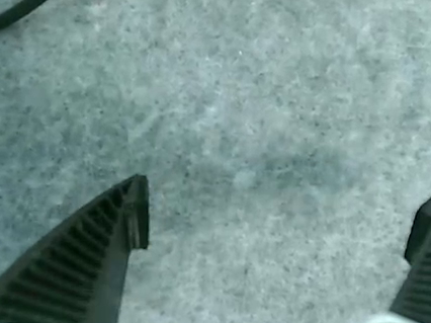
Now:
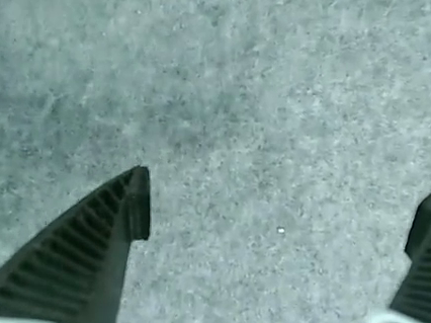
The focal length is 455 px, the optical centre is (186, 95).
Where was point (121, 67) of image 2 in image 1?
[248, 98]
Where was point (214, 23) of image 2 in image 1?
[372, 78]
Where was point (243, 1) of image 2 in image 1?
[410, 61]
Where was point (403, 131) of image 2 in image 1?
out of view
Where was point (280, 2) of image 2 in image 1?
out of view
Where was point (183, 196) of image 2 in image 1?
[282, 284]
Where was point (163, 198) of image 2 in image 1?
[256, 280]
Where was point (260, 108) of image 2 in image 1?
[406, 195]
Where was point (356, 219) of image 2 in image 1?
out of view
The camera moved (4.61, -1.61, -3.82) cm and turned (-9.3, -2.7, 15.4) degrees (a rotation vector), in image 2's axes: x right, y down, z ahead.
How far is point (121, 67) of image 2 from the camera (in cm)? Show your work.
Match in image 1: (248, 98)
Lens distortion: small
With the camera's turn undone = (248, 98) rotated by (9.3, 2.7, -15.4) degrees = (259, 4)
Parallax in x = 259 - 121 = 138 px
Pixels from centre = 259 - 186 = 73 px
Depth = (focal length * move right - pixels from centre * move ahead) / parallax = (455 * 4.61 - 73 * (-3.82)) / 138 = (2097.55 - (-278.86)) / 138 = 2376.41 / 138 = 17.2 cm
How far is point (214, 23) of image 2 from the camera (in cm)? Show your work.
Match in image 1: (372, 78)
Lens distortion: small
With the camera's turn undone = (372, 78) rotated by (9.3, 2.7, -15.4) degrees = (381, -52)
Parallax in x = 381 - 214 = 167 px
Pixels from centre = 381 - 186 = 195 px
Depth = (focal length * move right - pixels from centre * move ahead) / parallax = (455 * 4.61 - 195 * (-3.82)) / 167 = (2097.55 - (-744.9)) / 167 = 2842.45 / 167 = 17.0 cm
